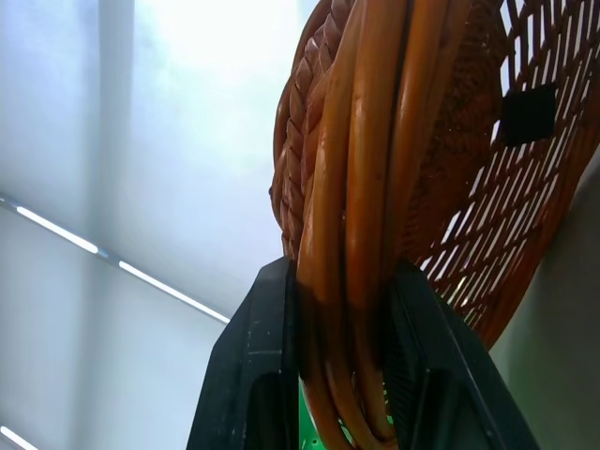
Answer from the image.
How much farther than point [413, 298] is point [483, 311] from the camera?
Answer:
12.3 cm farther.
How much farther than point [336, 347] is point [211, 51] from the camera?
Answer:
75.5 cm farther.
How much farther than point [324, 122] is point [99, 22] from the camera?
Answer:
82.1 cm farther.
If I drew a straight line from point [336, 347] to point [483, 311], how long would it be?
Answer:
My estimate is 14.7 cm.
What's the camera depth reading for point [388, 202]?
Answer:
7.2 cm from the camera.
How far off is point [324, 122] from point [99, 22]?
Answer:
My estimate is 107.2 cm.
